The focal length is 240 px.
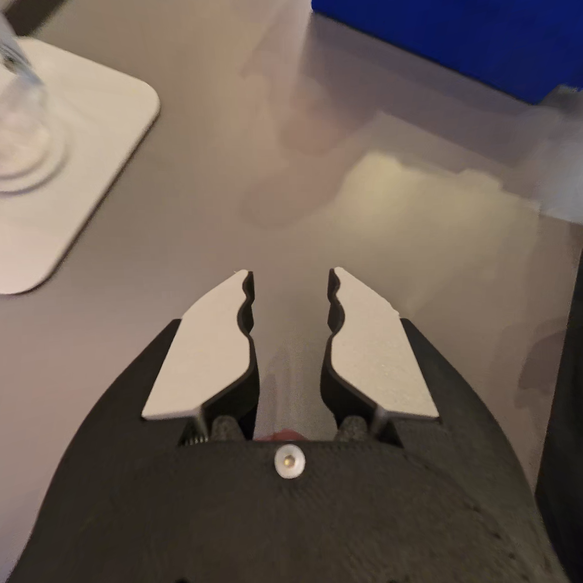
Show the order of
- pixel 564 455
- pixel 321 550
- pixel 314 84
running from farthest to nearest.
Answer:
pixel 314 84, pixel 564 455, pixel 321 550

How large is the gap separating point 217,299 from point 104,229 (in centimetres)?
17.5

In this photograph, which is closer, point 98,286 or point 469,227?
point 98,286

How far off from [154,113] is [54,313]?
19.8 centimetres

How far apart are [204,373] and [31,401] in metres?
0.201

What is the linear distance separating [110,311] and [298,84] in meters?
0.279

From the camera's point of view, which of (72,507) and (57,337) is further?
(57,337)

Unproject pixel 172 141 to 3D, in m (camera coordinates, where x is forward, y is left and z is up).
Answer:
(0.229, 0.111, 0.141)

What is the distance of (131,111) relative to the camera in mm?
230

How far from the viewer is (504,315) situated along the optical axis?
0.208m

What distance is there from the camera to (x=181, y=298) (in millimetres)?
199

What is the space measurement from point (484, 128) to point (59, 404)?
449mm

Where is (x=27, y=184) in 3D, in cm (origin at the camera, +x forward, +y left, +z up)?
(20.3, 21.9, 8.9)

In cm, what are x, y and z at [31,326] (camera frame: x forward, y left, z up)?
(18.8, 20.0, -2.7)

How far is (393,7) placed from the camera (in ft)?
0.793

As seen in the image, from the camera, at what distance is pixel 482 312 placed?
0.208 m

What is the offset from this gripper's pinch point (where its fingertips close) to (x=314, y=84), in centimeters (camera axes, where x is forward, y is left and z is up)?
(10.9, -2.3, 20.2)

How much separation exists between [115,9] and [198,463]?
0.428m

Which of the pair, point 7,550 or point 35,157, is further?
point 35,157

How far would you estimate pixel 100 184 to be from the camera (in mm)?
212

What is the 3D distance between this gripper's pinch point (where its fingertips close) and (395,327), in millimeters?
71

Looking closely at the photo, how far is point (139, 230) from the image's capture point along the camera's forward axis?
0.685 feet

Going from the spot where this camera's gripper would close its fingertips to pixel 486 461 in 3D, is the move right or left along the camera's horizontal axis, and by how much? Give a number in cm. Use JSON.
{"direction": "right", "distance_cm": 4.2}

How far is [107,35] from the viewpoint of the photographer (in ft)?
0.824

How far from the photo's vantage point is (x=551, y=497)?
6.98 inches

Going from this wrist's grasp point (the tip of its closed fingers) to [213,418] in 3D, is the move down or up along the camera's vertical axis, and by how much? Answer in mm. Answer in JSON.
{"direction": "down", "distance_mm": 44}

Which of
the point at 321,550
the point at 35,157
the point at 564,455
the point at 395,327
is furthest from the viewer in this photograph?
the point at 35,157
